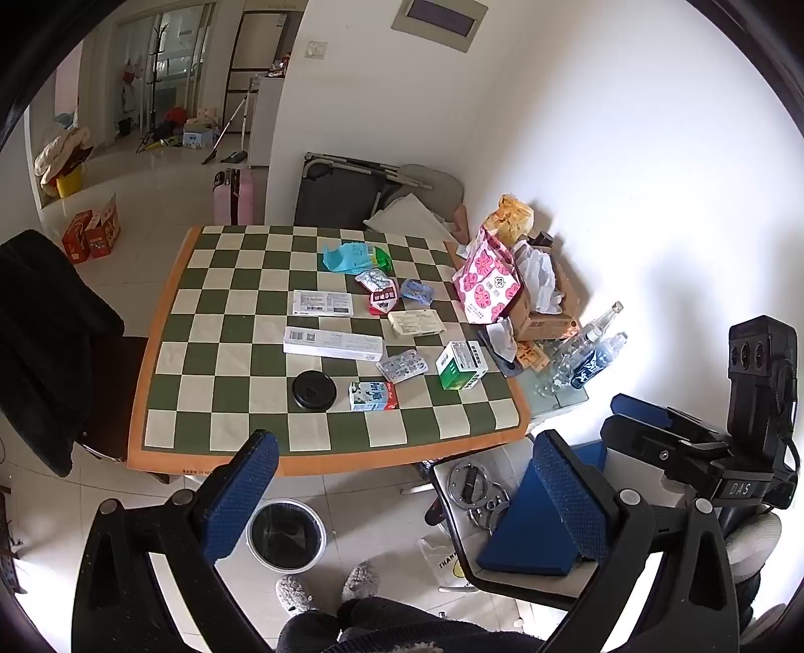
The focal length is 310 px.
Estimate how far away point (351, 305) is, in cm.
74.5
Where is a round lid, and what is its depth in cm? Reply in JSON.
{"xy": [314, 391], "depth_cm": 57.2}
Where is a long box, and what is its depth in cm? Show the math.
Location: (332, 343)
Edges: (283, 339), (384, 350)
Size in pixels = sqrt((384 - 283)^2 + (350 - 339)^2) = 102 px
Real size ≈ 21.2 cm
Depth = focal length * real size / size in pixels = 310 * 21.2 / 102 = 64.4 cm
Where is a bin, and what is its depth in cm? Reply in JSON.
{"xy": [285, 535], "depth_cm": 85.5}
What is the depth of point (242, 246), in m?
0.749
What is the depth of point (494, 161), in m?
1.195
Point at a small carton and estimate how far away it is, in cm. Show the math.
Location: (373, 396)
Edges: (349, 397), (396, 397)
Size in pixels = 396 - 349 = 47 px
Real size ≈ 9.3 cm
Depth = focal length * real size / size in pixels = 310 * 9.3 / 47 = 61.3 cm
